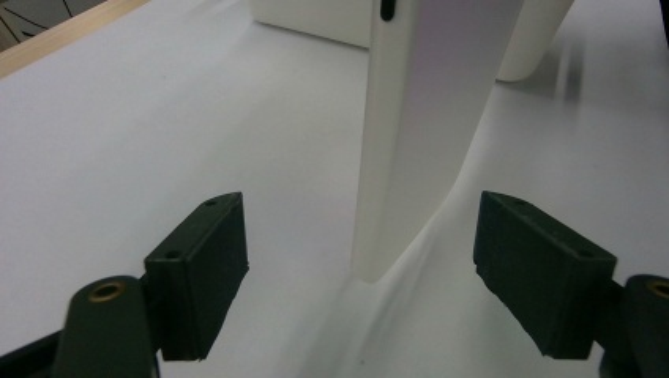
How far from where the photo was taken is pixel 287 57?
304mm

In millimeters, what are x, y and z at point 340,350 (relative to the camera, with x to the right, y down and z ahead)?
(2, 72, 152)

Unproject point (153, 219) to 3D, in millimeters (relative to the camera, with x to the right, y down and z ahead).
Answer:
(-104, 17, 197)

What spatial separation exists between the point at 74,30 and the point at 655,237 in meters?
0.545

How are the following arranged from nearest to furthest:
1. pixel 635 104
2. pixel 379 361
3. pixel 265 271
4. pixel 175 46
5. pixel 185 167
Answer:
pixel 379 361
pixel 265 271
pixel 185 167
pixel 635 104
pixel 175 46

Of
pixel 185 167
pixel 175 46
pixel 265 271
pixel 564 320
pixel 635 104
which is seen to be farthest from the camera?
pixel 175 46

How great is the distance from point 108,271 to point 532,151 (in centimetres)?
26.3

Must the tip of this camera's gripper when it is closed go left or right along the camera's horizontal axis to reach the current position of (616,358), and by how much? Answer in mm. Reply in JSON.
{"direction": "right", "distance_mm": 42}

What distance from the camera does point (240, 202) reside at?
0.311 ft

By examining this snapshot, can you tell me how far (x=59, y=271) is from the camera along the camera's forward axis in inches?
6.96

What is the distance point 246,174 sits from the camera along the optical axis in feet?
0.715

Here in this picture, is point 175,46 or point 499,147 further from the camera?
point 175,46

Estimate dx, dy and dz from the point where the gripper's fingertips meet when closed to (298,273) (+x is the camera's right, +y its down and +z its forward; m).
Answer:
(-0.028, 0.036, 0.062)

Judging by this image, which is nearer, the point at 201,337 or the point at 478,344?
the point at 201,337

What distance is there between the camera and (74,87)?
279 mm

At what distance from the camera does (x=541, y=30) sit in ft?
0.746

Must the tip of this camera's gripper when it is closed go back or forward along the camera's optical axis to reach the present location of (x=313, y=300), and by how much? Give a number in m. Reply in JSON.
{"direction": "forward", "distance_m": 0.053}

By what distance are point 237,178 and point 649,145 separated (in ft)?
0.899

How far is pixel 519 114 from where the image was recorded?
0.251 meters

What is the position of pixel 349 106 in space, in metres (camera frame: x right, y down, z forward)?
(0.011, -0.063, 0.259)

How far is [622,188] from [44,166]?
1.205 ft

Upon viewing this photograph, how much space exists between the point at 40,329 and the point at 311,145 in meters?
0.172

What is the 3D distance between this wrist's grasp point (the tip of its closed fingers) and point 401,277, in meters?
0.075

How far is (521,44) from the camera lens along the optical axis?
238mm

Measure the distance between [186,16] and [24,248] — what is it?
27.5cm

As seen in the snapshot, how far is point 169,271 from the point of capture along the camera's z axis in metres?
0.066

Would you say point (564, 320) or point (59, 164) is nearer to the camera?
point (564, 320)
